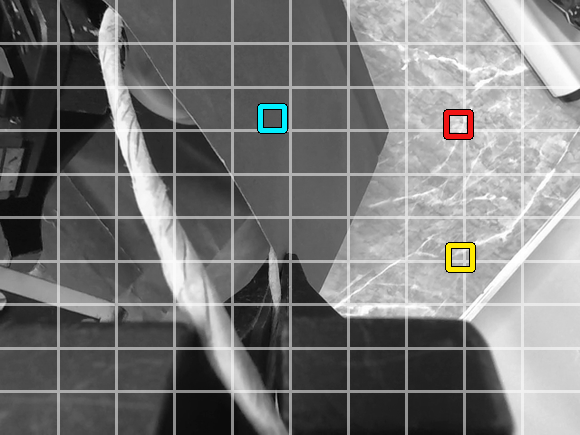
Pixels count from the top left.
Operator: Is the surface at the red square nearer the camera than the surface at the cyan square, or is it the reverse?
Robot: the surface at the cyan square
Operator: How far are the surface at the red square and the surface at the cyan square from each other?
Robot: around 33.9 cm
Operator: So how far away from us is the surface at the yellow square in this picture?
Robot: around 43.8 cm
